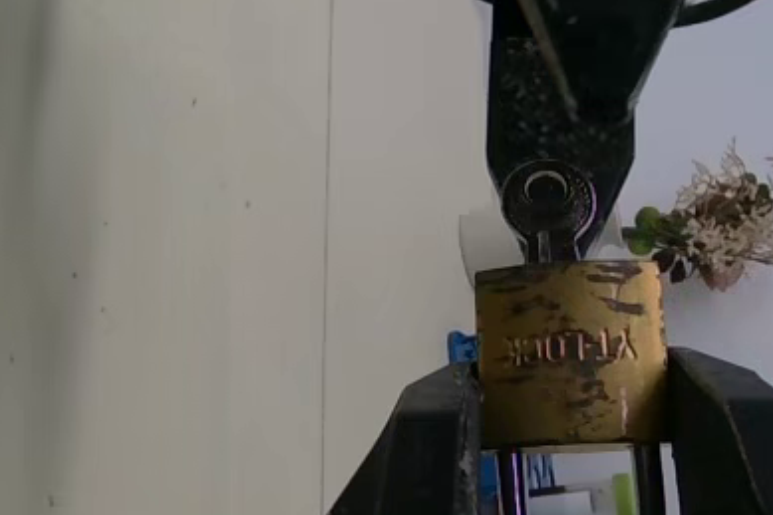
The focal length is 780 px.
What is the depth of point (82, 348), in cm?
21.4
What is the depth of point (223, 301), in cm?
28.8
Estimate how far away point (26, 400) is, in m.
0.193
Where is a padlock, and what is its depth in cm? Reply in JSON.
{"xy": [569, 354], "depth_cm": 9.9}
